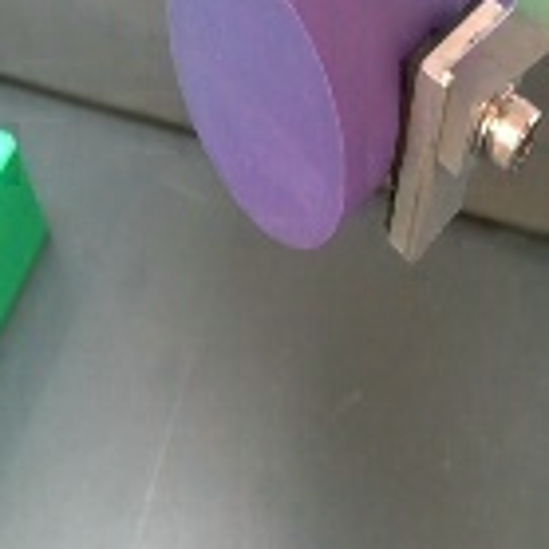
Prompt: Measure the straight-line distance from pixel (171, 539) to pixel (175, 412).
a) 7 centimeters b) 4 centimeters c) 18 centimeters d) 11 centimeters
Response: b)

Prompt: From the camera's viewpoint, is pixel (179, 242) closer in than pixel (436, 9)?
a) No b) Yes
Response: a)

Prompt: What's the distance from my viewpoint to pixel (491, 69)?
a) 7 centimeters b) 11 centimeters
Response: b)

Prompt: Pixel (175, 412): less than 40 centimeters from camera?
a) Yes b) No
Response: a)

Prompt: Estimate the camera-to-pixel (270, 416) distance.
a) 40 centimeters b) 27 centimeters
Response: b)

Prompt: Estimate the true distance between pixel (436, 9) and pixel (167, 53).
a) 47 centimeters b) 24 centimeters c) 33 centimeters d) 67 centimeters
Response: b)

